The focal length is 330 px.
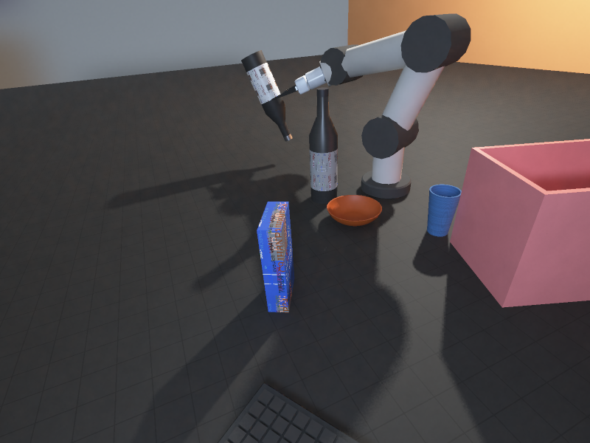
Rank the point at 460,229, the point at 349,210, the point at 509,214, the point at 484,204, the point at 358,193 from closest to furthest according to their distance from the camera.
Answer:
the point at 509,214 → the point at 484,204 → the point at 460,229 → the point at 349,210 → the point at 358,193

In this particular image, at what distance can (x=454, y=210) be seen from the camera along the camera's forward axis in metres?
0.722

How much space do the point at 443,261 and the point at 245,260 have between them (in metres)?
0.422

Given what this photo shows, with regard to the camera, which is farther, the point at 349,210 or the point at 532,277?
the point at 349,210

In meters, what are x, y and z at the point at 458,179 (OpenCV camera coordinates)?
(0.507, -0.132, 1.014)

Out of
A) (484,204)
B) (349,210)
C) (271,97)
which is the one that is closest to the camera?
(484,204)

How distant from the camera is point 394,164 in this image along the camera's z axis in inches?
35.58

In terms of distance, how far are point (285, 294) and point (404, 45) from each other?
59.9cm

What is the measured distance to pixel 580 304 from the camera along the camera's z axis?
56.6 cm

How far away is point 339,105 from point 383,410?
1811mm

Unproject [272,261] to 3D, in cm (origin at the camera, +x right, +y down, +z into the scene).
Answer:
(-3.6, 6.4, 52.9)

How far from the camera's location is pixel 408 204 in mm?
895

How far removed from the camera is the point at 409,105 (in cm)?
79.6

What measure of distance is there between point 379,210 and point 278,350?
0.448 metres

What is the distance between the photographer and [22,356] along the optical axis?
54.2 centimetres

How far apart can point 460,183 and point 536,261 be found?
514 mm

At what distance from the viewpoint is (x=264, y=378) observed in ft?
1.583

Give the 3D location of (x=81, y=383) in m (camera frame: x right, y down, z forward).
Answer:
(-0.322, 0.244, 0.493)

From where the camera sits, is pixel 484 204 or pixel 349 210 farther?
pixel 349 210

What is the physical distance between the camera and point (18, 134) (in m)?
1.826

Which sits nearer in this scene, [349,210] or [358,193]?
[349,210]

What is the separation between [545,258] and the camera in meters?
0.516

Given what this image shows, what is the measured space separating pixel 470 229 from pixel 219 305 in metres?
0.513
